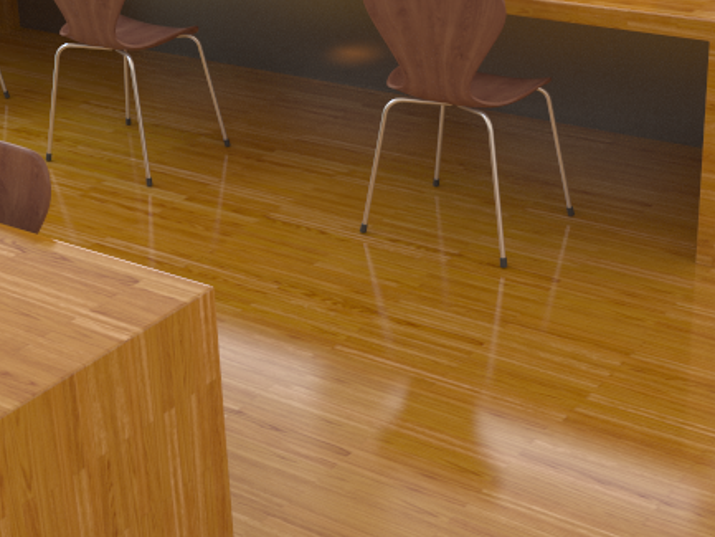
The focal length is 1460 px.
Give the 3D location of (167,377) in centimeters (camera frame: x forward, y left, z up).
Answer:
(215, 28, -16)

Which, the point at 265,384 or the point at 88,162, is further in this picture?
the point at 88,162

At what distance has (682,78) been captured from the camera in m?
4.23

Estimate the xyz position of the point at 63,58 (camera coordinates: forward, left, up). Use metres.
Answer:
(5.32, 1.09, 0.77)

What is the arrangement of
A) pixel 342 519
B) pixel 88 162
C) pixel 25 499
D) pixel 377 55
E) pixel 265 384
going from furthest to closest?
pixel 377 55
pixel 88 162
pixel 265 384
pixel 342 519
pixel 25 499

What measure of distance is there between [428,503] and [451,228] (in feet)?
4.03

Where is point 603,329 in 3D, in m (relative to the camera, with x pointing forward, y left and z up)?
(3.32, -0.54, -0.13)

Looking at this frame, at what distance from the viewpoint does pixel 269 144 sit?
443cm

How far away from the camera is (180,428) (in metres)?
2.20

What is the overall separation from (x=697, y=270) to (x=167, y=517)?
1.77 m

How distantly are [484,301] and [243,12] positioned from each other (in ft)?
6.52

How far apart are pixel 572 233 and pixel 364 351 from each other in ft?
2.60

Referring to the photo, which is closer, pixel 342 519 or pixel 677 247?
pixel 342 519

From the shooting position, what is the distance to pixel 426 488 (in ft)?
9.10

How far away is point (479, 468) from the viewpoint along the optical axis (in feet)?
9.29

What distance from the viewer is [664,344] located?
3.25 meters

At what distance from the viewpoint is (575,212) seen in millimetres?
3901

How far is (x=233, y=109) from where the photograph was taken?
186 inches

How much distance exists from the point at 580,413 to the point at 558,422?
55 millimetres

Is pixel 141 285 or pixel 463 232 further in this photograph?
pixel 463 232

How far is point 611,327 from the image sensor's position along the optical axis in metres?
3.32

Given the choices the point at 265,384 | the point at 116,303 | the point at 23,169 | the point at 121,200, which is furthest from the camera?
the point at 121,200

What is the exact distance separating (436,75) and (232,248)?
2.28 feet
